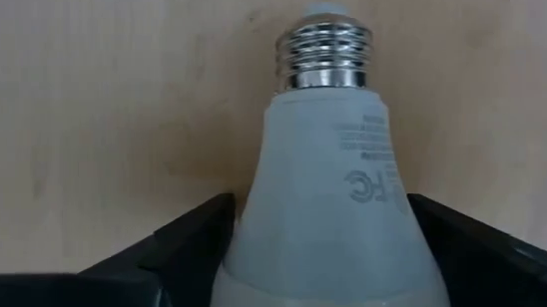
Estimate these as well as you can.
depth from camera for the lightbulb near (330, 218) 6.7 cm
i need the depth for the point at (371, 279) 6.4 cm
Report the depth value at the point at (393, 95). 10.2 cm
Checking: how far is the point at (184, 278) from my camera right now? 7.0 cm
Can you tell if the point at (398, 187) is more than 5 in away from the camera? no
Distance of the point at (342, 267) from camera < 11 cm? yes
